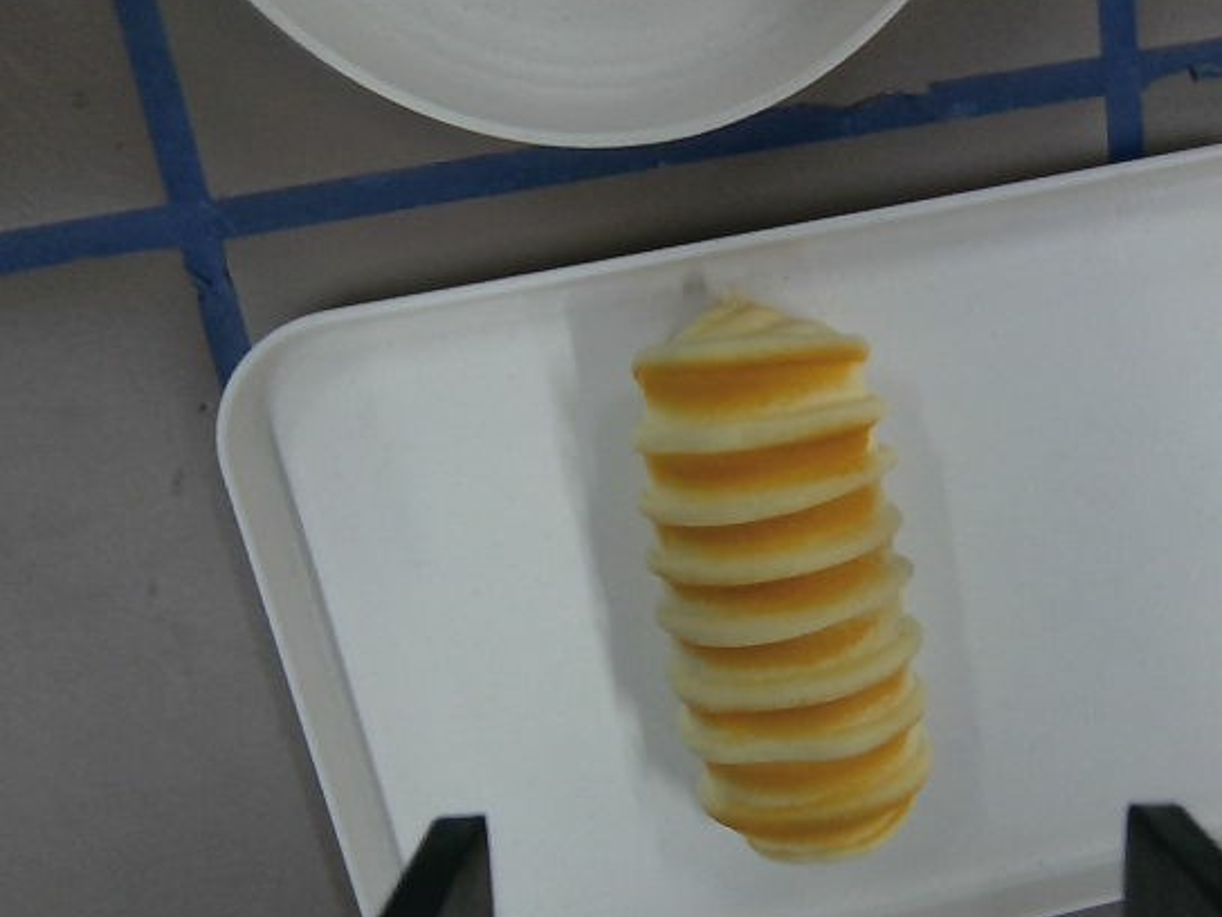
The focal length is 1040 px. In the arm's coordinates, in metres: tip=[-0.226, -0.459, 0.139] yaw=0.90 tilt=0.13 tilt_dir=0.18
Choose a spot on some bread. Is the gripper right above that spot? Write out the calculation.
Bread: pixel (776, 612)
Spot straight below the gripper: (732, 616)
Gap right in the image ≈ 0.010 m
Gap up in the image ≈ 0.002 m
Image right, in the arm's axes = (cos(yaw), sin(yaw)) = (cos(0.90), sin(0.90)) = (0.622, 0.783)
Image up, in the arm's axes = (-sin(yaw), cos(yaw)) = (-0.783, 0.622)
Move = gap right × image right + gap up × image up = 0.010 × (0.622, 0.783) + 0.002 × (-0.783, 0.622) = (0.005, 0.009) m
Target = tip + move = (-0.226, -0.459) + (0.005, 0.009) = (-0.221, -0.450) m
Length of the move = √(0.005² + 0.009²) = 0.010 m
Lined up (within 0.02 m)? 0.010 < 0.02, so yes
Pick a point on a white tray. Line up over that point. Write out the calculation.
White tray: pixel (1122, 479)
Spot straight below the gripper: (732, 616)
Gap right in the image ≈ 0.116 m
Gap up in the image ≈ 0.021 m
Image right, in the arm's axes = (cos(yaw), sin(yaw)) = (cos(0.90), sin(0.90)) = (0.622, 0.783)
Image up, in the arm's axes = (-sin(yaw), cos(yaw)) = (-0.783, 0.622)
Move = gap right × image right + gap up × image up = 0.116 × (0.622, 0.783) + 0.021 × (-0.783, 0.622) = (0.056, 0.104) m
Target = tip + move = (-0.226, -0.459) + (0.056, 0.104) = (-0.170, -0.355) m
Length of the move = √(0.056² + 0.104²) = 0.118 m
Lined up before the move (within 0.02 m)? 0.118 ≥ 0.02, so no
